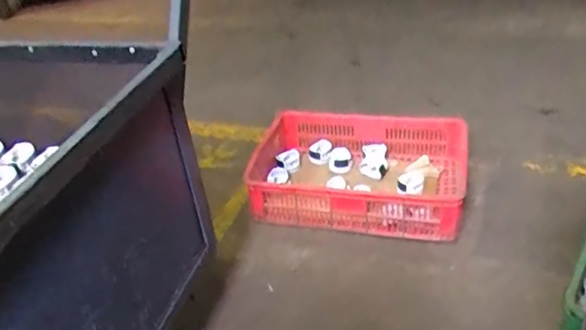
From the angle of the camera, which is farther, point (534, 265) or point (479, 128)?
point (479, 128)

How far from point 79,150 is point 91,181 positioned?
0.218 ft

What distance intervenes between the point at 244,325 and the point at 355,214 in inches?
17.10

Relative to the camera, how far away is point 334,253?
4.931ft

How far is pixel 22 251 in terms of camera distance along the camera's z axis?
2.244 feet

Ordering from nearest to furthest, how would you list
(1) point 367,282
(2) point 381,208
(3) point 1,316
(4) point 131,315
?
1. (3) point 1,316
2. (4) point 131,315
3. (1) point 367,282
4. (2) point 381,208

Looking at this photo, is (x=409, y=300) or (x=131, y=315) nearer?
(x=131, y=315)

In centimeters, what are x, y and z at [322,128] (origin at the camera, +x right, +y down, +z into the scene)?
(9.8, -12.1, 183.8)

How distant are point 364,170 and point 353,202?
0.225 meters

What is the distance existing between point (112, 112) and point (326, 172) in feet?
3.523

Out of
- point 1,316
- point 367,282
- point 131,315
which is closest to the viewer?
point 1,316

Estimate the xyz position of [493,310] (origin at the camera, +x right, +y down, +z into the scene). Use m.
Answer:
(0.456, 0.331, 1.267)

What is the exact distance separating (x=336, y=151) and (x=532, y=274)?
2.474ft

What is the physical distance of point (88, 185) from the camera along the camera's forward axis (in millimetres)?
805

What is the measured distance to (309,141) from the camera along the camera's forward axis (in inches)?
73.78

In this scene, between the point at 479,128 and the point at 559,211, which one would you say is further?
the point at 479,128

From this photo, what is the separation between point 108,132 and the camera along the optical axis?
791mm

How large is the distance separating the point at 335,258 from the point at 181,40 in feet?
2.391

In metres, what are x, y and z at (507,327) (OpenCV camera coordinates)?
(0.476, 0.360, 1.233)

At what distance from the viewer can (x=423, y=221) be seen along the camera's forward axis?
4.948ft

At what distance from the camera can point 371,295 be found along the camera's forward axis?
1363 millimetres

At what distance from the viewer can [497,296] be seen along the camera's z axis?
1282mm

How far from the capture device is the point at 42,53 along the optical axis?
1.081 meters
